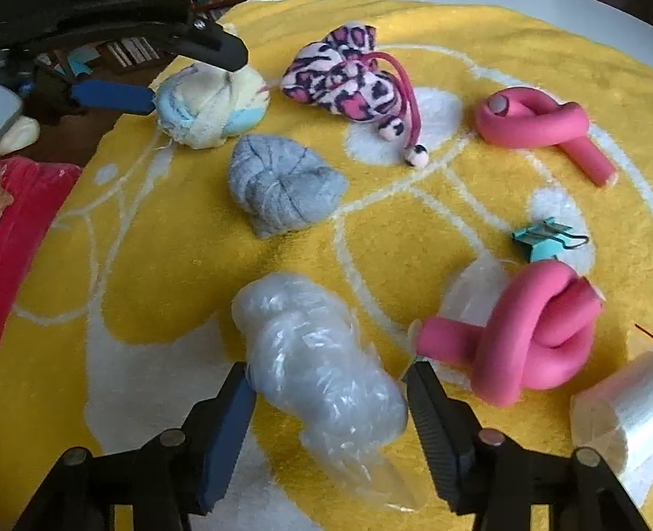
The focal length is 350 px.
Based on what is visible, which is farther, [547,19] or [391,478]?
[547,19]

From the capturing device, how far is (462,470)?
6.6cm

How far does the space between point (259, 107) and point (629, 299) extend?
222 mm

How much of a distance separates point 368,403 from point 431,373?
0.022m

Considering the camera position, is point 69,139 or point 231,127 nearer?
point 231,127

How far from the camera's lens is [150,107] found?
0.187 meters

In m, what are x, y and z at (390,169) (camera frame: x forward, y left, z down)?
(0.168, -0.032, -0.048)

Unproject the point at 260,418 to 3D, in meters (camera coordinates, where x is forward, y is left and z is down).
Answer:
(0.131, 0.027, 0.062)

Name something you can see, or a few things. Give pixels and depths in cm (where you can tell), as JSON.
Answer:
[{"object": "leopard-print pouch", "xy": [349, 74], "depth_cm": 16.5}, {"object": "clear crumpled plastic bag", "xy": [315, 367]}, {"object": "teal binder clip", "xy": [548, 239], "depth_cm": 12.5}, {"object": "grey sock ball", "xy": [284, 188], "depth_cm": 13.7}, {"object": "clear plastic roll", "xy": [633, 415]}]

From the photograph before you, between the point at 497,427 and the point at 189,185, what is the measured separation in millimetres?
201

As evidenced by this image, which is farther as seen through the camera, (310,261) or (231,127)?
(231,127)

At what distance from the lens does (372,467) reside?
100mm

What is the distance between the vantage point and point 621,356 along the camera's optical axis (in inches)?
4.20

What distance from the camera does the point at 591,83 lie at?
170 mm

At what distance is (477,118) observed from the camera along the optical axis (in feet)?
0.520

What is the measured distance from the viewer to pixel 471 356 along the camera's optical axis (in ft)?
0.343

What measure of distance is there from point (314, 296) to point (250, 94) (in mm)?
132

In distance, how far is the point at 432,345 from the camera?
0.371 ft
